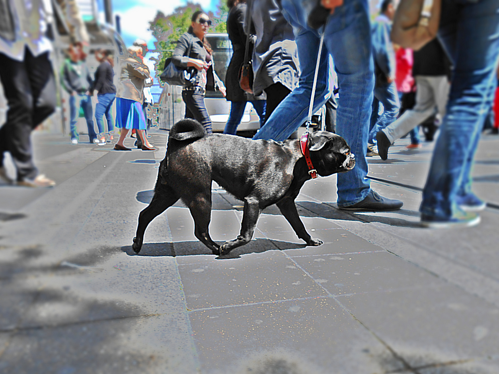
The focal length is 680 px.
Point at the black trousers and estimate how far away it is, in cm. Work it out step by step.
Location: (22, 109)
Edge pixels: (17, 179), (30, 51)
Apparent size = √((30 − 17)² + (179 − 51)²) = 129 px
Real size ≈ 64.5 cm
Distance from the camera = focal length × real size ÷ apparent size = 680 × 64.5 ÷ 129 = 340.0 cm
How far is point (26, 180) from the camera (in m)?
3.55
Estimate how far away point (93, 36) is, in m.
3.63
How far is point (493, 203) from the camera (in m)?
3.26
